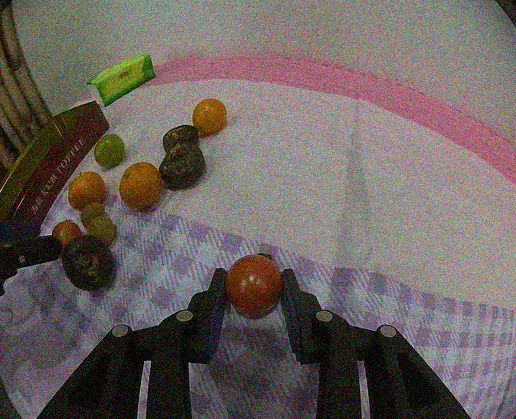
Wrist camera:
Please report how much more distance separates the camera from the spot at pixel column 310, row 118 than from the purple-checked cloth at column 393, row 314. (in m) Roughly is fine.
0.12 meters.
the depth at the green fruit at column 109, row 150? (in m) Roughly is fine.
0.18 meters.
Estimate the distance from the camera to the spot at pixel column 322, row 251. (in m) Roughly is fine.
0.14 meters.
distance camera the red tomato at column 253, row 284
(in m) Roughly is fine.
0.10 meters.
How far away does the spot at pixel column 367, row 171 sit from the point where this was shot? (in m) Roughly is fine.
0.18 meters.
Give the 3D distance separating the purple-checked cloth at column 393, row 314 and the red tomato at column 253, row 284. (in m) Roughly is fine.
0.09 meters.
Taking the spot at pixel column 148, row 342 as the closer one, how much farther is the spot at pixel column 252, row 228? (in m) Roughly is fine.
0.09 meters.
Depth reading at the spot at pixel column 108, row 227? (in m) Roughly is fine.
0.14 meters.
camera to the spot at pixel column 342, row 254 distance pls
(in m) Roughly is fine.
0.14 meters.
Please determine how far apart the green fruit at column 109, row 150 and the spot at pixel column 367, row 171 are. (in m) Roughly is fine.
0.26 meters.
